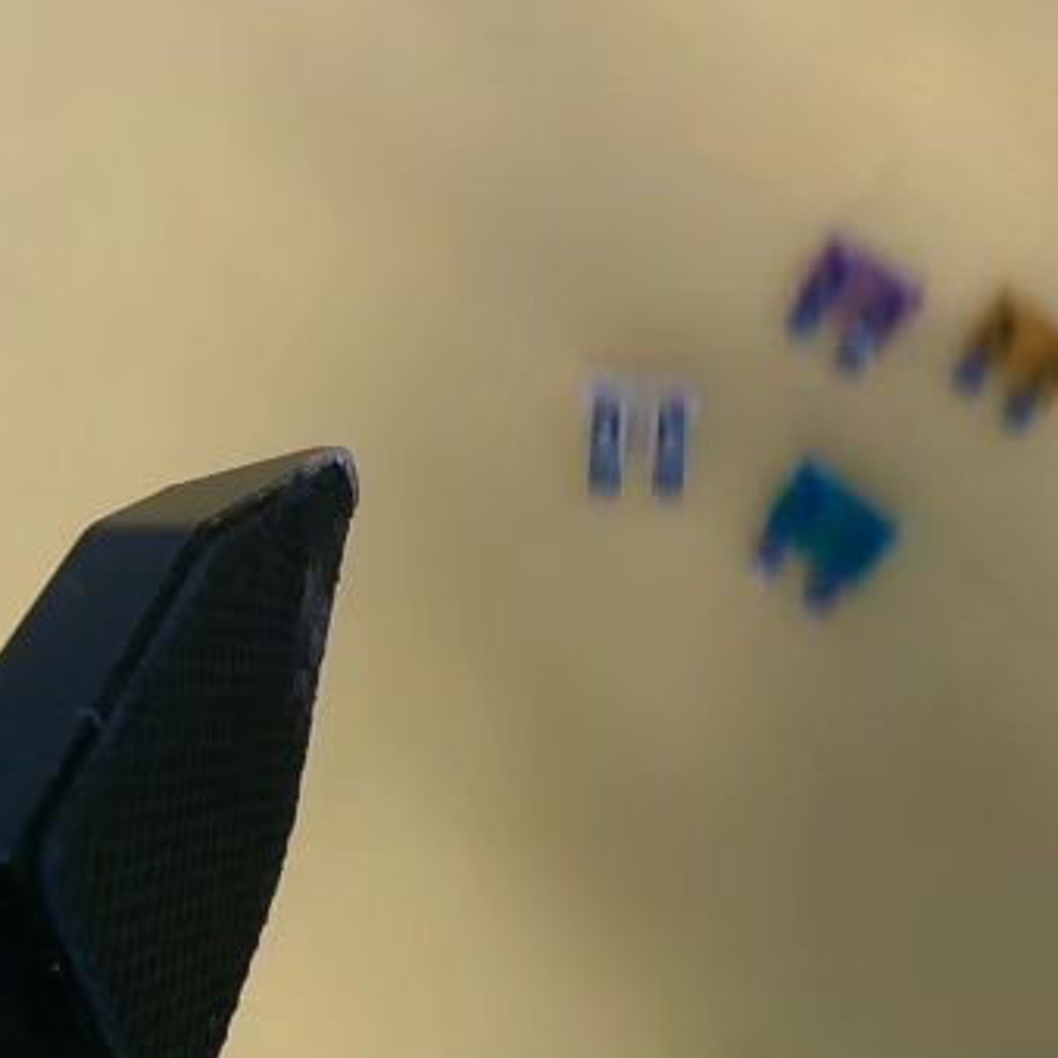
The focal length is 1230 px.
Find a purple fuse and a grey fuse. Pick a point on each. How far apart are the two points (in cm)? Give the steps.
Purple fuse: at (853, 294), depth ≈ 20.4 cm
Grey fuse: at (635, 438), depth ≈ 19.7 cm
Gap across the image ≈ 4.3 cm
Depth gap = 20.4 - 19.7 = 0.7 cm
Straight-line distance = √(gap across the image² + depth gap²) = √(4.3² + 0.7²) = 4.4 cm
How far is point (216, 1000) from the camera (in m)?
0.073
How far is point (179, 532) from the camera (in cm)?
7.3
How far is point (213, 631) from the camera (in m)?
0.072
